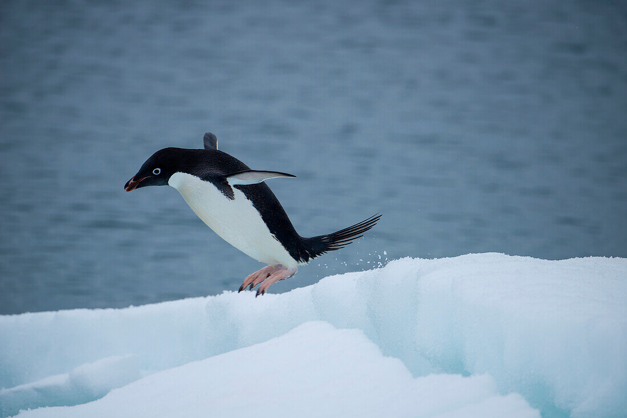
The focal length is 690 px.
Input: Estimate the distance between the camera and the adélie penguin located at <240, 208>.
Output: 4.3 feet or so.
